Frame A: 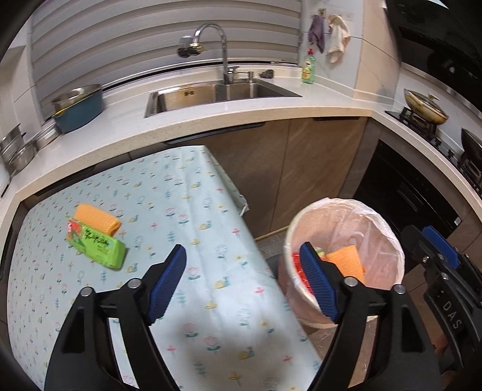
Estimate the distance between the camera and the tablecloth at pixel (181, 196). Measured from the camera, the tablecloth at pixel (181, 196) is 13.0 inches away.
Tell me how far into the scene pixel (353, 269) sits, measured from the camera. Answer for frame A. By my estimate, pixel (353, 269) is 11.6 inches from the camera.
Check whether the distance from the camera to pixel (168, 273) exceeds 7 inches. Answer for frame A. No
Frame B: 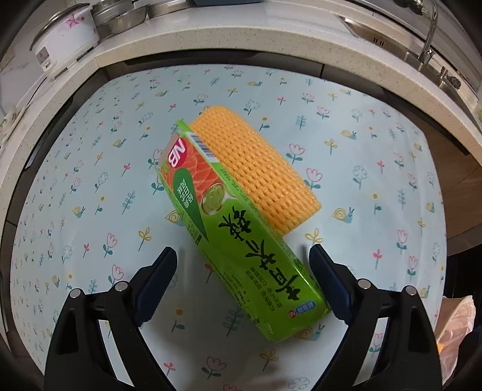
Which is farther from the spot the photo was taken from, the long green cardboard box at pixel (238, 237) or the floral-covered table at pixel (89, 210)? Between the long green cardboard box at pixel (238, 237) and the floral-covered table at pixel (89, 210), the greater distance from the camera belongs to the floral-covered table.
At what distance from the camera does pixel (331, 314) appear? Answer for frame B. Seen from the camera, pixel (331, 314) lies at a depth of 4.1 inches.
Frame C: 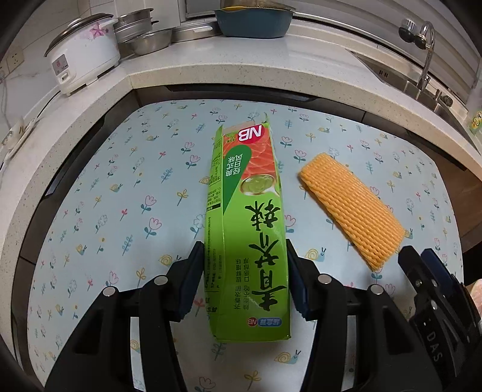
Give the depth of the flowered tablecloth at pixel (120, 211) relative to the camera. The camera is separated from the flowered tablecloth at pixel (120, 211) by 7.5 inches.
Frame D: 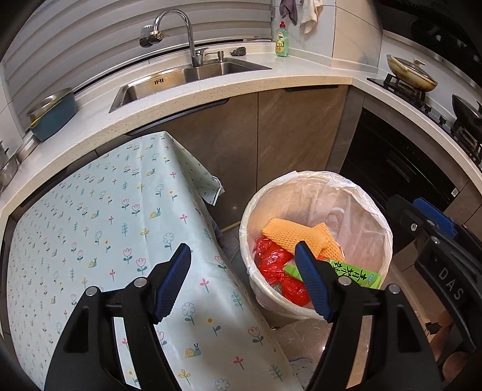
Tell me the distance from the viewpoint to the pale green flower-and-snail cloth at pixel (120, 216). From the lens, the pale green flower-and-snail cloth at pixel (120, 216) is about 10.0 inches away.
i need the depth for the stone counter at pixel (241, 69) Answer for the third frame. Looking through the camera, the stone counter at pixel (241, 69) is about 10.3 inches away.
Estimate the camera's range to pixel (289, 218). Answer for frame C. Looking through the camera, pixel (289, 218) is about 7.0 inches away.
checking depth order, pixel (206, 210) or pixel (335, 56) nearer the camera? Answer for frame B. Comparing pixel (206, 210) with pixel (335, 56), the nearer to the camera is pixel (206, 210).
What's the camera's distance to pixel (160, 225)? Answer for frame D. The image puts pixel (160, 225) at a depth of 9.5 inches.
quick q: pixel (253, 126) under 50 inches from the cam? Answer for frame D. Yes
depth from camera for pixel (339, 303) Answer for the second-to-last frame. From the lens, pixel (339, 303) is about 2.2 inches away.
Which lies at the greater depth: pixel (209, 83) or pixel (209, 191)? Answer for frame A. Depth comparison of pixel (209, 83) and pixel (209, 191): the farther is pixel (209, 83).
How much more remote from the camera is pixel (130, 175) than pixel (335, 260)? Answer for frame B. Pixel (130, 175) is farther from the camera than pixel (335, 260) by 1.7 inches.
